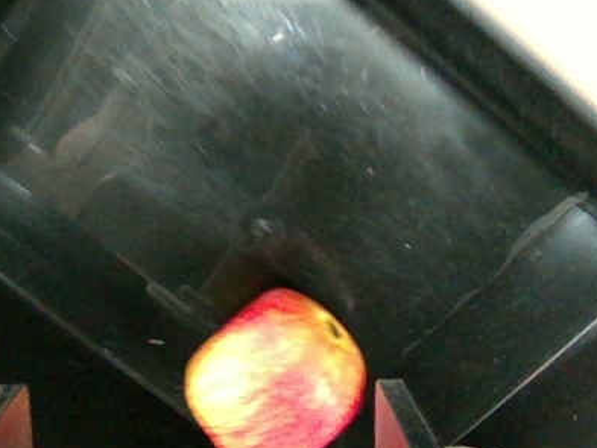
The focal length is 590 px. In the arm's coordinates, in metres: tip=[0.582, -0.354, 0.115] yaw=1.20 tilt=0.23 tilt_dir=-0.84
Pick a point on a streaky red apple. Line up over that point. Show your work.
Streaky red apple: pixel (275, 380)
Where the gripper would land: (247, 228)
Error right in the image ≈ 0.016 m
Error up in the image ≈ -0.045 m
Image right, in the arm's axes = (cos(yaw), sin(yaw)) = (cos(1.20), sin(1.20)) = (0.362, 0.932)
Image up, in the arm's axes = (-sin(yaw), cos(yaw)) = (-0.932, 0.362)
Move = error right × image right + error up × image up = 0.016 × (0.362, 0.932) + (-0.045) × (-0.932, 0.362) = (0.048, -0.001) m
Target = tip + move = (0.582, -0.354) + (0.048, -0.001) = (0.630, -0.355) m
Distance to move = √(0.048² + (-0.001)²) = 0.048 m
Lined up to begin with (within 0.02 m)? 0.048 ≥ 0.02, so no
